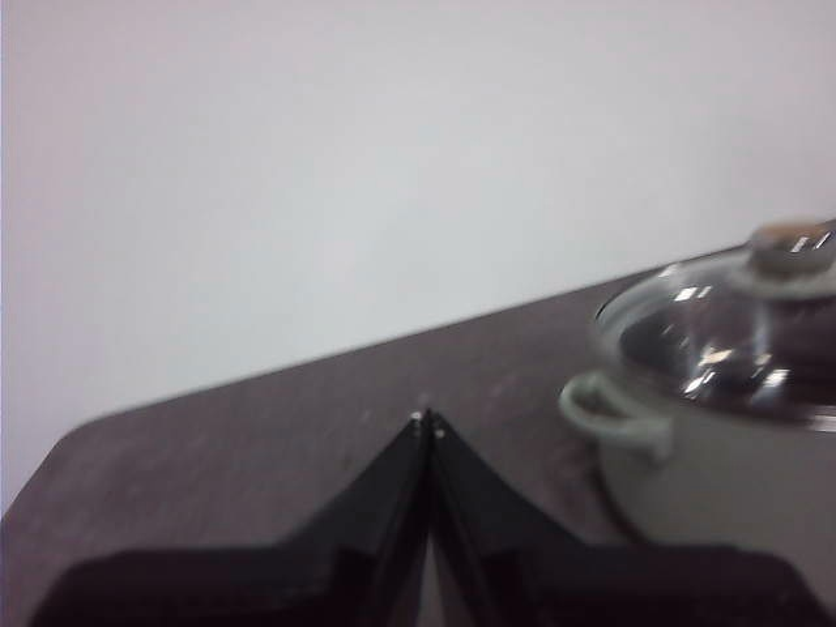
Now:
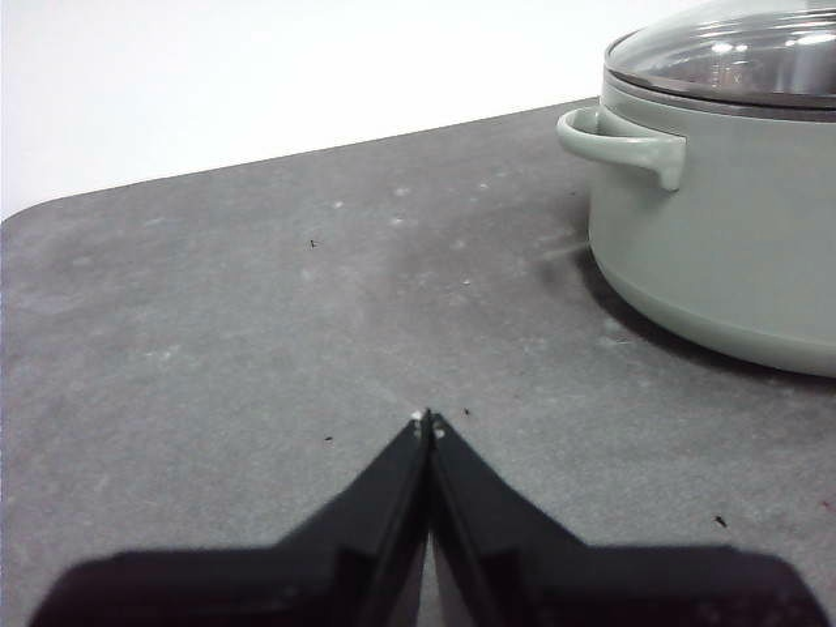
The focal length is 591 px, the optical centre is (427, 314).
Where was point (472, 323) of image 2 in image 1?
hidden
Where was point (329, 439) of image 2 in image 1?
out of view
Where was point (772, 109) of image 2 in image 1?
[736, 410]
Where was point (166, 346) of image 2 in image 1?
hidden
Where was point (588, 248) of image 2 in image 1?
[600, 464]
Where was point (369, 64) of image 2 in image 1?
[387, 277]
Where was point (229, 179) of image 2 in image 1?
[264, 387]
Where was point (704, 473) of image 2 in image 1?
out of view
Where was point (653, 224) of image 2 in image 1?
[654, 481]
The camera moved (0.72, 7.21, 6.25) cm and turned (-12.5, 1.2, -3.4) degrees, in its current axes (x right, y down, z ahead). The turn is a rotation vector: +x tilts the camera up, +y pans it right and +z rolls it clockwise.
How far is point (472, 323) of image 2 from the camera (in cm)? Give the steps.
Same point in image 1: hidden, so can't triangulate
Depth ~ 37.9 cm
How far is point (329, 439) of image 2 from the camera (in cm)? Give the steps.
Same point in image 1: out of view, so can't triangulate
Depth ~ 30.6 cm
